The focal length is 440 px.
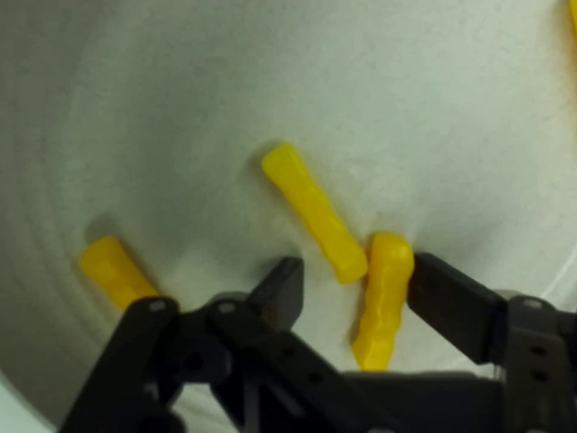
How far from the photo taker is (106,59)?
0.430 ft

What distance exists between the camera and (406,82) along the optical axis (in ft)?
0.464

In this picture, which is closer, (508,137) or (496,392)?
(496,392)

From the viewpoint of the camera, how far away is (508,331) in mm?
105

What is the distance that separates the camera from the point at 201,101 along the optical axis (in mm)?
138

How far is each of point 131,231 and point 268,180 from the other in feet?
0.164

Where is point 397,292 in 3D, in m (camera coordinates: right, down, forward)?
(0.038, 0.026, 0.155)

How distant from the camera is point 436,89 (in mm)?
143

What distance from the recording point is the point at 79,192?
0.143 meters

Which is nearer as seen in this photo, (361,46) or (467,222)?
(361,46)

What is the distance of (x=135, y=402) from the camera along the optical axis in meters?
0.084

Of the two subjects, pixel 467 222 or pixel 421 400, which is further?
pixel 467 222

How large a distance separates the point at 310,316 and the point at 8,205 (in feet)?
0.356

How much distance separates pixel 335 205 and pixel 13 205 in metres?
0.103

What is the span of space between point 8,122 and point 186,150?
5.2 centimetres

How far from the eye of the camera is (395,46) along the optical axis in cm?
13.8

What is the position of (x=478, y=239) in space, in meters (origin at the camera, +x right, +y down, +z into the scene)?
(0.068, 0.008, 0.161)

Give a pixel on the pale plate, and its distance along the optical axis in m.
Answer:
(182, 120), 0.139 m
